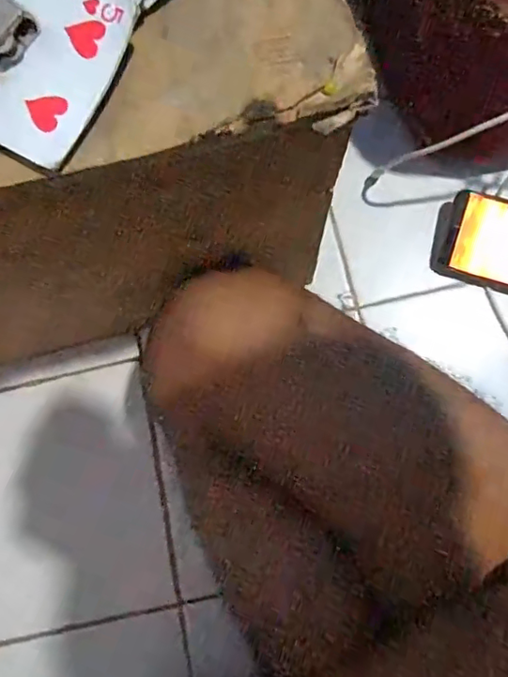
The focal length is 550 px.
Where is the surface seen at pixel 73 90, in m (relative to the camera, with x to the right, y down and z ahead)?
(-0.060, -0.085, 0.170)

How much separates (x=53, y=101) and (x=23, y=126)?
0.042ft

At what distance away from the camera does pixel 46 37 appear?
170 millimetres

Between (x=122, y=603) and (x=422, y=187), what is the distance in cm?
44.8

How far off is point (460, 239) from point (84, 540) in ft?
1.388

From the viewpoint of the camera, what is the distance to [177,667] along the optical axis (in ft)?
1.556

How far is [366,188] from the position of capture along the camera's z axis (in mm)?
507

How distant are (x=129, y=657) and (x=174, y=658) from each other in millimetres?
36

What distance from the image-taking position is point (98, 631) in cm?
49.5

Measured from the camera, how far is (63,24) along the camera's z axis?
0.551 ft

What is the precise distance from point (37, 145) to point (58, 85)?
2.2 centimetres

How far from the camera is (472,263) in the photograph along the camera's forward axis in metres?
0.483

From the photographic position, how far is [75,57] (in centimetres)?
16.9

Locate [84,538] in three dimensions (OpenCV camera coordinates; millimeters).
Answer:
(-147, 162, 515)

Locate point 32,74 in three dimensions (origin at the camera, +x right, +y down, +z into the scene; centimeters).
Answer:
(-7.6, -9.2, 17.2)

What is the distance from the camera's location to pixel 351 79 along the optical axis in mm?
171

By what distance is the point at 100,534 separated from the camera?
51.2 cm
